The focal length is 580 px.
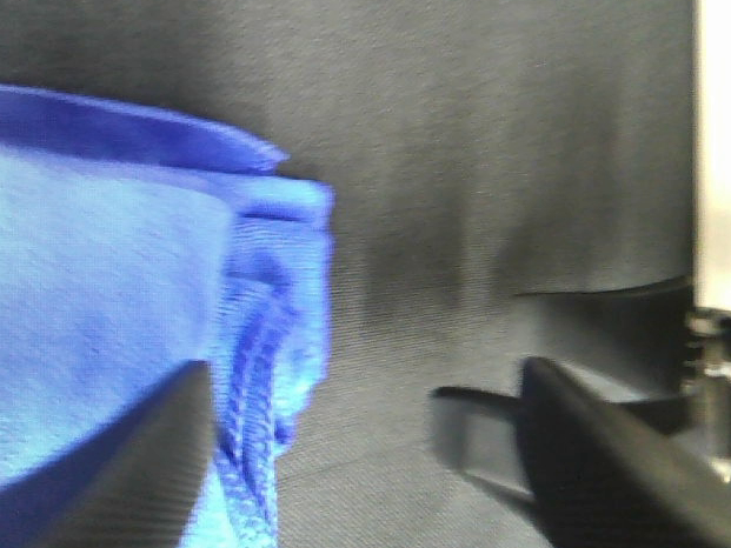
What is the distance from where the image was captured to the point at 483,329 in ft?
0.91

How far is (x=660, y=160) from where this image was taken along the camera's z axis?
0.34 m

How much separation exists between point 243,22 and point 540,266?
18.4cm

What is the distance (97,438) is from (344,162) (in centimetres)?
14.9

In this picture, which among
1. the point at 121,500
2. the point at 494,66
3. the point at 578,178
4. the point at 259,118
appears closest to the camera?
the point at 121,500

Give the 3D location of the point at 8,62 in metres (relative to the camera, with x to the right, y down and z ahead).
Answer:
(-0.095, -0.056, 0.154)

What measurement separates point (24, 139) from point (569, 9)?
0.23 meters

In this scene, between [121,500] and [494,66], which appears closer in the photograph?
[121,500]

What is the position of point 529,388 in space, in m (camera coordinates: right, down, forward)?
(0.032, 0.022, 0.114)

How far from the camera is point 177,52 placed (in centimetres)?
17.7

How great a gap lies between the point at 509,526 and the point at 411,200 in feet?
0.62

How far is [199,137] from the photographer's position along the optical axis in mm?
184

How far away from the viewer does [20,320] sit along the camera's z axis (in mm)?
163

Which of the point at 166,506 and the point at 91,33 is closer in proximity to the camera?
the point at 166,506

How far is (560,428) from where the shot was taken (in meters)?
0.10

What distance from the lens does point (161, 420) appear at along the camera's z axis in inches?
3.66

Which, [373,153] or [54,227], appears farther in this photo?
[373,153]

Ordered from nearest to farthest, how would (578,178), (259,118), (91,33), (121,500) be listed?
(121,500) → (91,33) → (259,118) → (578,178)

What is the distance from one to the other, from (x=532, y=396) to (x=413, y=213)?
13.8cm

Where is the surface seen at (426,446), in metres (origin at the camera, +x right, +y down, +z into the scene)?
(0.028, 0.079, 0.271)

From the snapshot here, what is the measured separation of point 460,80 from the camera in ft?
0.79

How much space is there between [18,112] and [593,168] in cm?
25.8

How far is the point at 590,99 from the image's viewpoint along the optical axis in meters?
0.29
